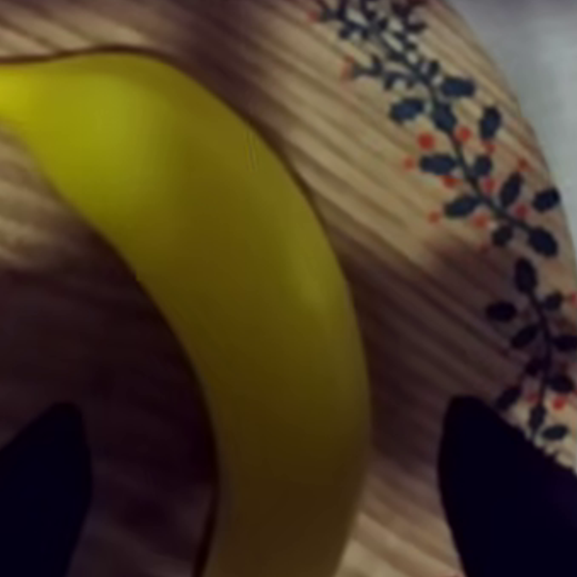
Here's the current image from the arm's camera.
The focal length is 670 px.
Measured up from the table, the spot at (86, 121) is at 0.021 m.
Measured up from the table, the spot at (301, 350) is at 0.029 m.
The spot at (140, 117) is 0.023 m above the table.
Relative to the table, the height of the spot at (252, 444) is 0.029 m.
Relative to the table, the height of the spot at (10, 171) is 0.000 m.
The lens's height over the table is 0.135 m.
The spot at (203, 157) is 0.024 m above the table.
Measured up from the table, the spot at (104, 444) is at 0.000 m.
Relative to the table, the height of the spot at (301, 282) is 0.027 m.
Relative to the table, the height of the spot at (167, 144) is 0.024 m.
